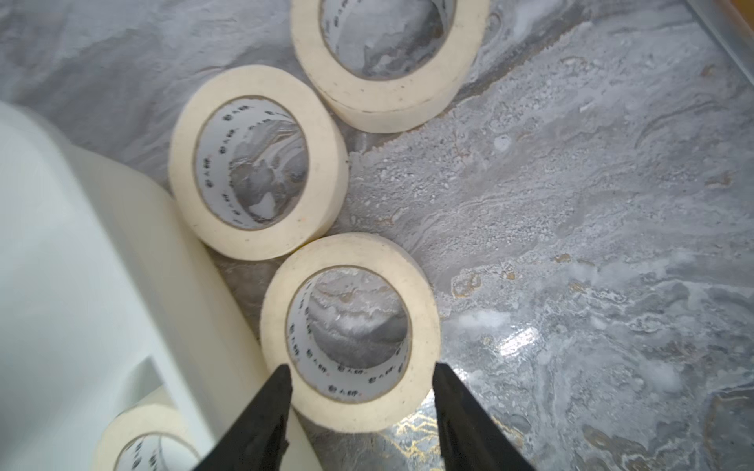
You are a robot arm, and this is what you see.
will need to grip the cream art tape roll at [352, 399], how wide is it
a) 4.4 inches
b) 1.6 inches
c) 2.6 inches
a) 4.4 inches
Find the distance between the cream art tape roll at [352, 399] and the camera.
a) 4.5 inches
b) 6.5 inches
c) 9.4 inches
b) 6.5 inches
